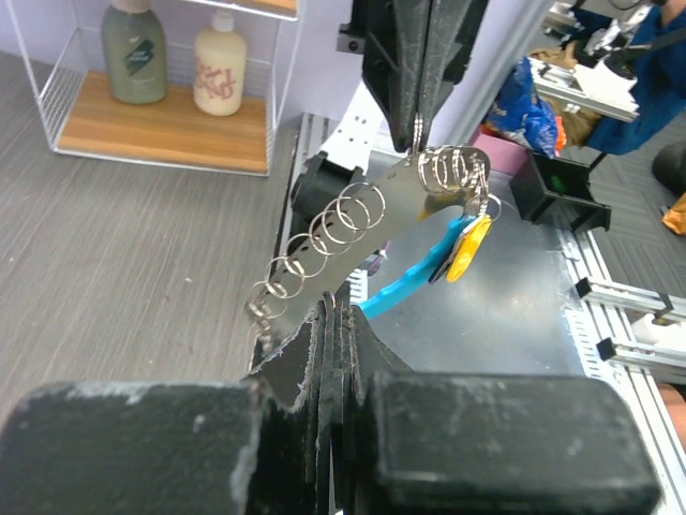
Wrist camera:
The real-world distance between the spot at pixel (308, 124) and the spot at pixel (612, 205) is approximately 248.5 centimetres.
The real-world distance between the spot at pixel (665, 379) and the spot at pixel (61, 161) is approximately 95.6 centimetres.
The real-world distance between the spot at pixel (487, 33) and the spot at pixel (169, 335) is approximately 63.7 centimetres.
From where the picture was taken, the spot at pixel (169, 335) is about 47.5 centimetres away.
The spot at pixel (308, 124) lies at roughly 77.0 centimetres from the camera.
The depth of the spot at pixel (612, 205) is 256.3 centimetres.
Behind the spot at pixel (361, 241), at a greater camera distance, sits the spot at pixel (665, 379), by 46.0 centimetres.
